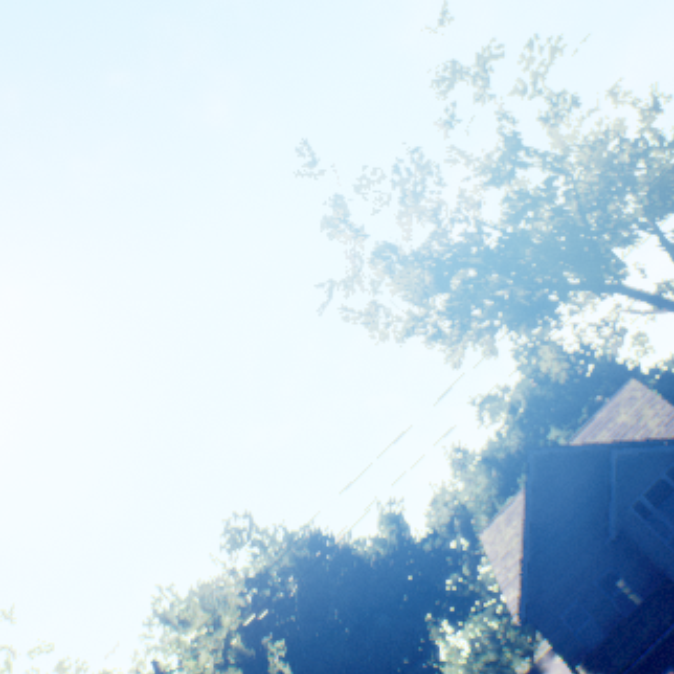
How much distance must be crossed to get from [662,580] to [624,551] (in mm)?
1555

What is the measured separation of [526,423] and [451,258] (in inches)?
2062

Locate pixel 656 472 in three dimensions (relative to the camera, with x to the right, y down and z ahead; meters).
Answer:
(12.56, 5.00, 28.25)

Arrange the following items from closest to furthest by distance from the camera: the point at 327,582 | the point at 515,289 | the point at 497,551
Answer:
the point at 515,289 < the point at 497,551 < the point at 327,582

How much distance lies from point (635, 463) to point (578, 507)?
3.26 meters

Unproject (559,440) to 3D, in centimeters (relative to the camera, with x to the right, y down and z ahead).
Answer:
(2049, 885, 6518)

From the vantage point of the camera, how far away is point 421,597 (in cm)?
6275

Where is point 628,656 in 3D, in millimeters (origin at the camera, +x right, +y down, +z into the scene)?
(10800, 11481, 27692)

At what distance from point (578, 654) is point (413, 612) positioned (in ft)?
116

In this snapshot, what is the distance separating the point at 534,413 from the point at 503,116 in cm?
5541

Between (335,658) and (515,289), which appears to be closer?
(515,289)

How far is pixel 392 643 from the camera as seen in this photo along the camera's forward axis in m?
61.4

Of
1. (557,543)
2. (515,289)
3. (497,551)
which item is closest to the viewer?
(515,289)

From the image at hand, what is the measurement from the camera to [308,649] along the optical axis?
5616cm

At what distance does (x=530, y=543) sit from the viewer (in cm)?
3108

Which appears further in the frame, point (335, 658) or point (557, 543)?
point (335, 658)

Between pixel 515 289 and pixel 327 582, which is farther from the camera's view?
pixel 327 582

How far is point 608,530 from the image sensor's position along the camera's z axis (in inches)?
1108

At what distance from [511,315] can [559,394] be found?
54.4m

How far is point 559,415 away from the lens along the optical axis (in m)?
66.8

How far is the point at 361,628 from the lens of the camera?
57701mm

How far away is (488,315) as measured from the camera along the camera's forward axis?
64.6 ft

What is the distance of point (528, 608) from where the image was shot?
30663 millimetres
